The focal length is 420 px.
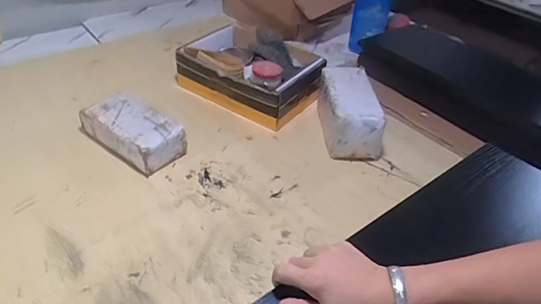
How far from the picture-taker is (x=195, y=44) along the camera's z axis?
1.089 meters

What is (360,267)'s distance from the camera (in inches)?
17.45

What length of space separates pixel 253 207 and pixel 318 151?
224mm

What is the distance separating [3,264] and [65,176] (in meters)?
0.201

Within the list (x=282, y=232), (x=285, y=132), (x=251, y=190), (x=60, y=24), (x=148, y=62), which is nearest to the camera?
(x=282, y=232)

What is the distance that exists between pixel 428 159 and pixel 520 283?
556 mm

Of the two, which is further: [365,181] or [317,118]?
[317,118]

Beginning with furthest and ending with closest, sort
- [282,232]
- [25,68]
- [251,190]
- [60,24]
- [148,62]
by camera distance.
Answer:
[60,24] → [148,62] → [25,68] → [251,190] → [282,232]

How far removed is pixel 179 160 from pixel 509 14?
2162 millimetres

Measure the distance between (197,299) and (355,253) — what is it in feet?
0.876

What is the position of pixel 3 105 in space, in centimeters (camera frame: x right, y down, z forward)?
(-61.2, -10.6, 95.3)

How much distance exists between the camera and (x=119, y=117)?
0.851m

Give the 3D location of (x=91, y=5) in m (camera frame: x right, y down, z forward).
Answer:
(-0.620, -0.508, 1.440)

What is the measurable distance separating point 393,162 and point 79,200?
0.623m

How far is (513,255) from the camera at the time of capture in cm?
40.9

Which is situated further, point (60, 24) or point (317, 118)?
point (60, 24)

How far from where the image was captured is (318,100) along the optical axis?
1.045 m

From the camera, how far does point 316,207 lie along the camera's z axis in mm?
758

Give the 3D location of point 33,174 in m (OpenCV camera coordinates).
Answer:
(-0.446, 0.043, 0.783)

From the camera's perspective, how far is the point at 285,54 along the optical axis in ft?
3.669

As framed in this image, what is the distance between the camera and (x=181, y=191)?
77.9cm

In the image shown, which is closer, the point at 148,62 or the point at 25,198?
the point at 25,198

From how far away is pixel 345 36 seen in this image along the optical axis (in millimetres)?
1605
